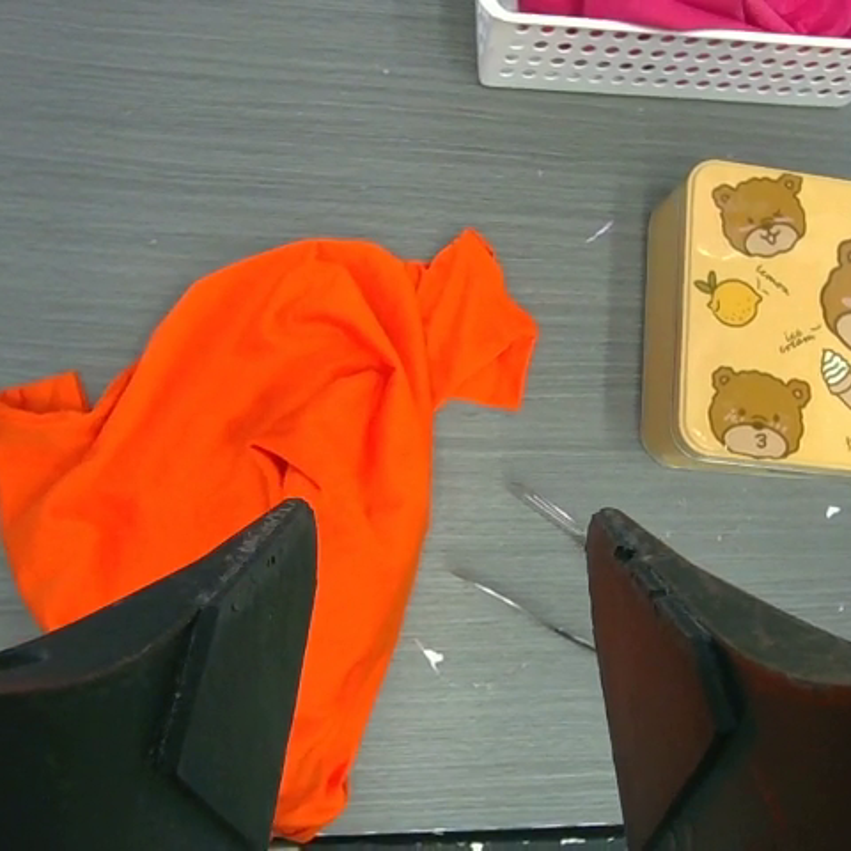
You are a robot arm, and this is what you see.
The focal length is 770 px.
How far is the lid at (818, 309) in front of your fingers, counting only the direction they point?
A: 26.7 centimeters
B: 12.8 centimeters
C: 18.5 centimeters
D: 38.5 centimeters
A
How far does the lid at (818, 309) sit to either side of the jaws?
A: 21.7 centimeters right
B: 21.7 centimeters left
A
